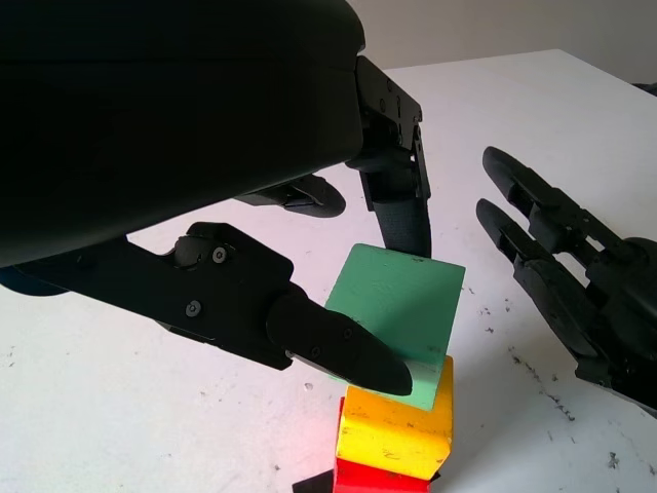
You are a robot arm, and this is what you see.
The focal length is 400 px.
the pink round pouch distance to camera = Not visible.
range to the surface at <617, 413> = 29.4 cm.
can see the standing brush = N.
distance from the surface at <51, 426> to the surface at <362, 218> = 32.0 cm.
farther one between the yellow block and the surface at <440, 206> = The surface at <440, 206>.
